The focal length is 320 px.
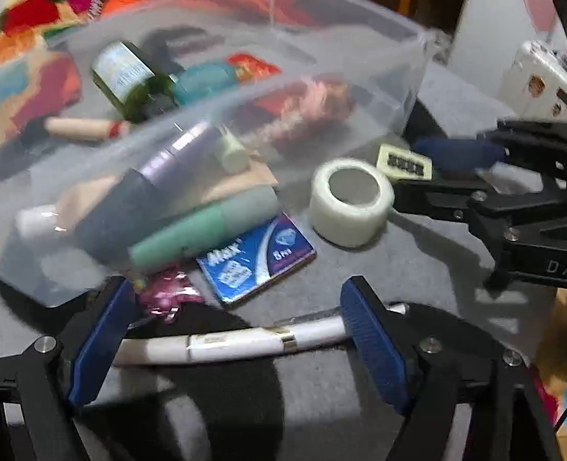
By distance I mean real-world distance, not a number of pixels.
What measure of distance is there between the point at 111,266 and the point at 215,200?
5.9cm

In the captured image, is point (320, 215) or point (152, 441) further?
point (320, 215)

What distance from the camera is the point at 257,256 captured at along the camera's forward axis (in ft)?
0.463

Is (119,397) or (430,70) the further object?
(430,70)

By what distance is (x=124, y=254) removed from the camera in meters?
0.129

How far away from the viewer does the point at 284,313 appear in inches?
5.35

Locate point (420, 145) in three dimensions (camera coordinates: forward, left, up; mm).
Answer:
(174, -85, 49)

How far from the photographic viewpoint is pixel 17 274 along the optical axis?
0.094 m

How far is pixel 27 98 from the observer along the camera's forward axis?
6.17 inches

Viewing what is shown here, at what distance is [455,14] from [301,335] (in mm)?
1760

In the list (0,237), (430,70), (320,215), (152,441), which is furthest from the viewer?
(430,70)

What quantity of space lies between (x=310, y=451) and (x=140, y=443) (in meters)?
0.068

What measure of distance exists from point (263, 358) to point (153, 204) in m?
0.078

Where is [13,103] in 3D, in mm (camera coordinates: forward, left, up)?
(150, 194, 89)

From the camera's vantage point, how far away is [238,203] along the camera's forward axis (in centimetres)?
14.0

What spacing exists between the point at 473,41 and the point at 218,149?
4.591ft

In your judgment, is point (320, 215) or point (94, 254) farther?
point (320, 215)

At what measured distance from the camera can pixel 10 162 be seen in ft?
0.465

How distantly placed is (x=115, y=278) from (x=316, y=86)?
0.110m

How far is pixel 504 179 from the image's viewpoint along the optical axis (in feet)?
0.641

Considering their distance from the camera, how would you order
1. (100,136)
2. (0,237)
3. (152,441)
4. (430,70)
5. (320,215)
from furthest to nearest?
(430,70)
(100,136)
(320,215)
(152,441)
(0,237)

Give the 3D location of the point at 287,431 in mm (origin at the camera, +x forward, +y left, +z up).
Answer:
(108, -4, -81)

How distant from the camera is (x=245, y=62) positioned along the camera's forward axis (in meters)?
0.233
